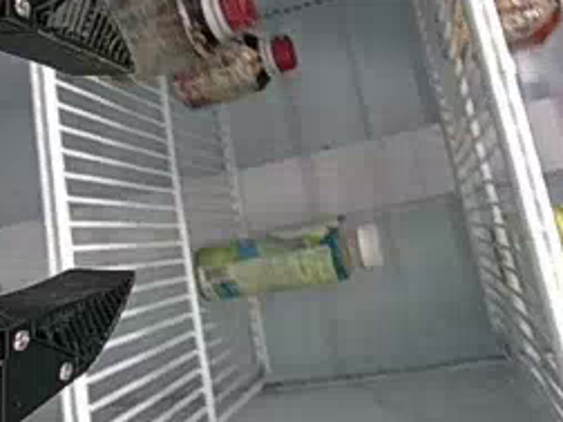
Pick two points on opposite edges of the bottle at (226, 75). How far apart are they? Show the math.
Real size ≈ 13.1 cm
Opposite edges: (180, 99), (291, 43)
Size in the image = sqrt((291 - 180)^2 + (99 - 43)^2) = 124 px
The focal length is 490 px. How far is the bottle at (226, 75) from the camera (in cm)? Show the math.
Distance from the camera = focal length * real size / size in the image = 490 * 13.1 / 124 = 51.8 cm
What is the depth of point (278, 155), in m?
0.647
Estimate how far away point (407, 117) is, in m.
0.610
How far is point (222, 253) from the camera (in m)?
0.471
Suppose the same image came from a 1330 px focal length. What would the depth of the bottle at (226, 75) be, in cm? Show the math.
Distance from the camera = focal length * real size / size in the image = 1330 * 13.1 / 124 = 140.5 cm
